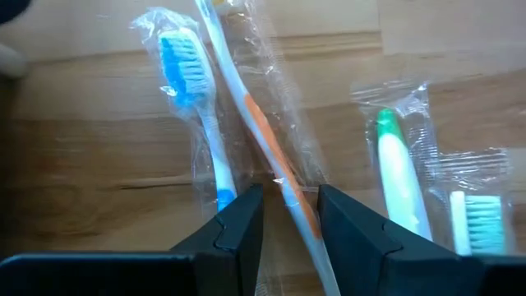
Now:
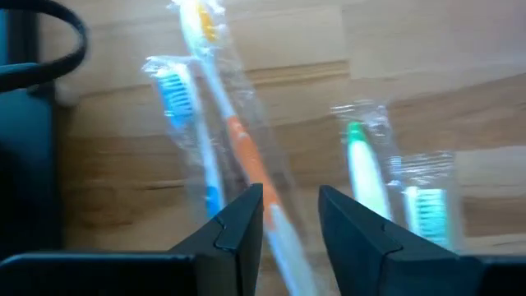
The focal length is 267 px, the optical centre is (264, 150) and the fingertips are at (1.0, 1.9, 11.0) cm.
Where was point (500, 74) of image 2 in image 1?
out of view
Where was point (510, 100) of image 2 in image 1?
out of view
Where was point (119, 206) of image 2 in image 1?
[84, 211]
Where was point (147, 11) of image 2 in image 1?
out of view
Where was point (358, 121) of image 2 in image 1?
[391, 108]
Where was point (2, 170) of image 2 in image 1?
out of view
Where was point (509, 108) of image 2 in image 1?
out of view
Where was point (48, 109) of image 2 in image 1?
out of view
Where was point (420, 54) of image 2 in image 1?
[469, 26]
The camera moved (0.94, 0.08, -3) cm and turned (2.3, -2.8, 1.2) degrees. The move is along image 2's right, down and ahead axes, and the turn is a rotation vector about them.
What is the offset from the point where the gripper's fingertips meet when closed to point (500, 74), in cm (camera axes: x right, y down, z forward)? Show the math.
Match in image 1: out of view, so can't triangulate
Depth by eye ~ 13.7 cm
Right of the camera = (x - centre x) * depth / focal length = (500 - 264) * 13.7 / 267 = 12.1 cm
Down from the camera = (y - centre y) * depth / focal length = (74 - 150) * 13.7 / 267 = -3.9 cm
Offset = (right, down, depth) - fingertips = (12.1, -3.9, 13.7) - (1.0, 1.9, 11.0) = (11.1, -5.8, 2.7) cm
Between the fingers? no
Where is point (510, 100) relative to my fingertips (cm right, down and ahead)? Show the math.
Match in image 1: out of view, so can't triangulate
Depth by eye ~ 13.7 cm
Right of the camera ~ 12.8 cm
Down from the camera ~ -2.6 cm
Offset = (right, down, depth) - fingertips = (12.8, -2.6, 13.7) - (1.0, 1.9, 11.0) = (11.8, -4.5, 2.7) cm
Between the fingers? no
